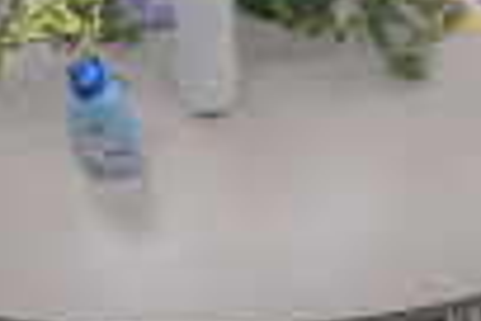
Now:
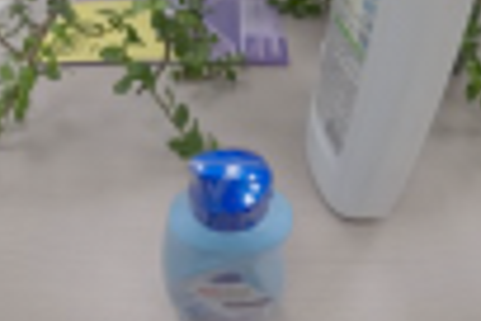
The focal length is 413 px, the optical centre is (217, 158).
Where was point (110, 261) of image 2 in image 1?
[51, 152]
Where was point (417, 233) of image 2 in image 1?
[250, 122]
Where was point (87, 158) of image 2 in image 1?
[39, 97]
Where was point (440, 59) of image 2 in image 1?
[215, 2]
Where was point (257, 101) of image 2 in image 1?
[152, 51]
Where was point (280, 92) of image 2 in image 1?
[170, 43]
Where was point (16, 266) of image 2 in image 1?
out of view
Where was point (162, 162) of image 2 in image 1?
hidden
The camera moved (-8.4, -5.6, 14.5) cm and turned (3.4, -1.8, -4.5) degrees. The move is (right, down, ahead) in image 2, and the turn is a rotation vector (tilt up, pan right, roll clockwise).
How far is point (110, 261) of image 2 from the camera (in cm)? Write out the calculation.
Same point in image 1: (51, 152)
Lens distortion: too large to triangulate
Estimated depth ≈ 23.1 cm
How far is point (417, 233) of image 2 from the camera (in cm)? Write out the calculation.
Same point in image 1: (250, 122)
Lens distortion: too large to triangulate
Estimated depth ≈ 24.1 cm
